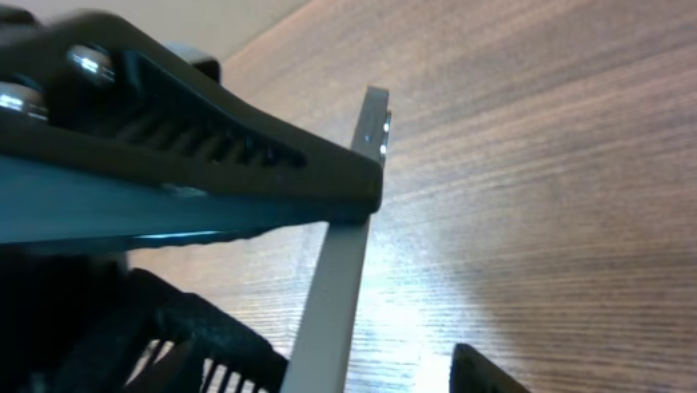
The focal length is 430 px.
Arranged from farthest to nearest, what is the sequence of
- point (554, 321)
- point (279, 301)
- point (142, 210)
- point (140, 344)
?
point (279, 301) > point (554, 321) > point (140, 344) > point (142, 210)

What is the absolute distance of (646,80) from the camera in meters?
0.21

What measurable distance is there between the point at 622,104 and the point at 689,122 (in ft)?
0.09

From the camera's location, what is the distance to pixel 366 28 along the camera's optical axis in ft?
1.25

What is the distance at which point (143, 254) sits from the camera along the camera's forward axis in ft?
1.61

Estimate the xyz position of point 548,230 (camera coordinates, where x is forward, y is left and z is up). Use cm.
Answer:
(20.5, -9.2, -1.6)

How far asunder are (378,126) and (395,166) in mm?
173

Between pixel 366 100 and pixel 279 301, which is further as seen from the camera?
pixel 279 301

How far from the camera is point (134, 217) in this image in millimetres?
65

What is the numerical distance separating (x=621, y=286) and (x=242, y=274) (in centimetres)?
26.1

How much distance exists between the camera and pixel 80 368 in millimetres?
115

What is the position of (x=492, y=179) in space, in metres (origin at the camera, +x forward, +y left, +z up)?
(0.236, -0.076, 0.009)

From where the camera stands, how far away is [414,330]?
226mm

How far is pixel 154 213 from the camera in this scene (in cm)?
6.6

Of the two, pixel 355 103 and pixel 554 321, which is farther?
pixel 355 103

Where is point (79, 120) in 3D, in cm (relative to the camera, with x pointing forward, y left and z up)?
(7.9, 5.1, 1.4)

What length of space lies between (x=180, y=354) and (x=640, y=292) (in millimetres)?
171

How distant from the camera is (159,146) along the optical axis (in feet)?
0.26

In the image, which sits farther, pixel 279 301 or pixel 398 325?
pixel 279 301

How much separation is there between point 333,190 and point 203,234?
0.94 inches

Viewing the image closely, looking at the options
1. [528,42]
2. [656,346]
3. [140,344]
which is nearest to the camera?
[140,344]

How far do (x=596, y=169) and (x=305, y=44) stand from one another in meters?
0.33

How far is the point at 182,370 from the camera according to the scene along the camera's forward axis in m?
0.08
